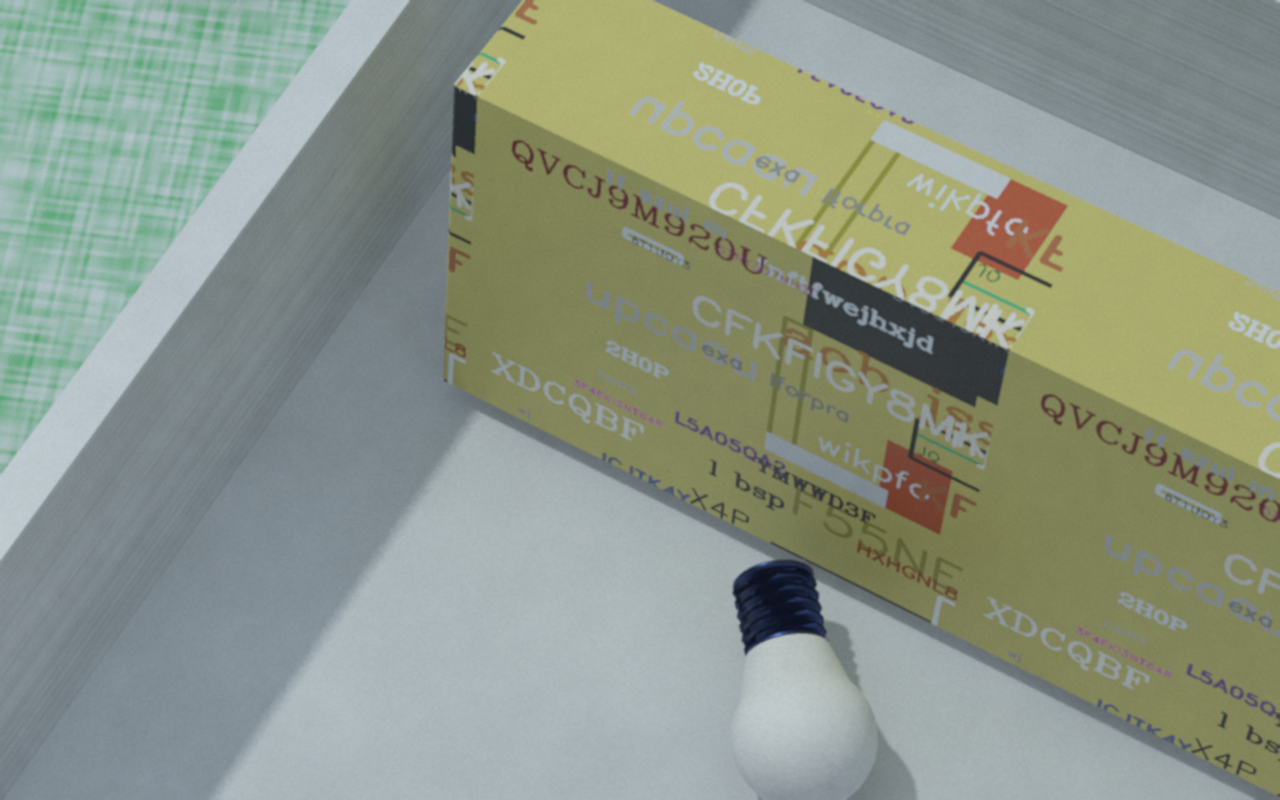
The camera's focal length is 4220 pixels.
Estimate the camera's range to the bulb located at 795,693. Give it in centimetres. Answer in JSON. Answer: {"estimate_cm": 80.5}
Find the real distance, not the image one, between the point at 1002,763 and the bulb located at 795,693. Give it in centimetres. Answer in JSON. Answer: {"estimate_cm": 5.0}
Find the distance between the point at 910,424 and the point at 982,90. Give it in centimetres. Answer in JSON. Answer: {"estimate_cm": 13.5}
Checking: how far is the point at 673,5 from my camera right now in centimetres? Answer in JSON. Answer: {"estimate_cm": 91.9}
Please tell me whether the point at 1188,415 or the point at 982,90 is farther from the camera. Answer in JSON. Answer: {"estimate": "point at 982,90"}
